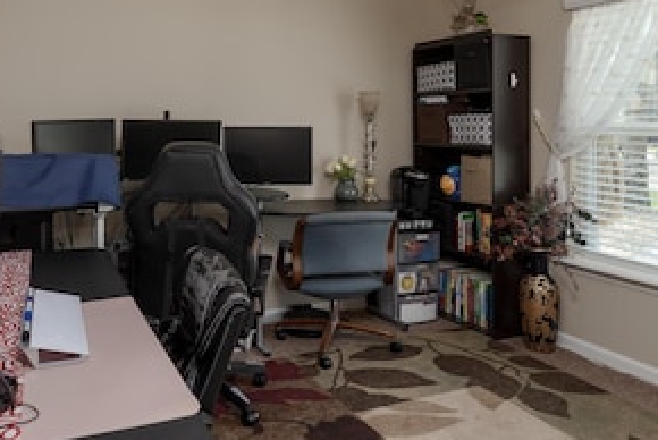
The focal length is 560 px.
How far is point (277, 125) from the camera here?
3796 millimetres

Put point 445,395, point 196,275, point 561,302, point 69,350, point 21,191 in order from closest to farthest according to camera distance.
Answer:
1. point 69,350
2. point 196,275
3. point 21,191
4. point 445,395
5. point 561,302

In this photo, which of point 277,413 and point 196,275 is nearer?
point 196,275

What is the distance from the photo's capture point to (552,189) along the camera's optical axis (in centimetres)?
363

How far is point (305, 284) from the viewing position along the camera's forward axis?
325 centimetres

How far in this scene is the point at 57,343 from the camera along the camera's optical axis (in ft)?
4.17

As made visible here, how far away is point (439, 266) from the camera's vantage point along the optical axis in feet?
13.3

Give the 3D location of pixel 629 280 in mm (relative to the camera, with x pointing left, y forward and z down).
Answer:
(-1571, 3327, 275)

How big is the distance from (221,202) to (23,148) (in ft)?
4.77

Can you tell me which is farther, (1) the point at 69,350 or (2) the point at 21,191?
(2) the point at 21,191

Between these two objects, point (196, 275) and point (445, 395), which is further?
point (445, 395)

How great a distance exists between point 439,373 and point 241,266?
1324 millimetres

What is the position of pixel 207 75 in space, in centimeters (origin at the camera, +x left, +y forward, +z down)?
(82, 350, -96)

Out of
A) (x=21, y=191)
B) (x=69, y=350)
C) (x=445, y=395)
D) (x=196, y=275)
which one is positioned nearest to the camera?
(x=69, y=350)

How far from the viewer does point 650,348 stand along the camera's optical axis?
329 centimetres

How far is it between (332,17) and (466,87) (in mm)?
1058

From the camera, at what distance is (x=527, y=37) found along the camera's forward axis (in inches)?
146

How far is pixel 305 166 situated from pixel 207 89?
819 millimetres

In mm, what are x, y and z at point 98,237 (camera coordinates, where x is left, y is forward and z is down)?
(1150, 2673, 72)

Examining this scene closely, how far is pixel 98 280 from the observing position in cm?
197

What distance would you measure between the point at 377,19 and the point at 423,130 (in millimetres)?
898

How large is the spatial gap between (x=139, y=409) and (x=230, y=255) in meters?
1.44
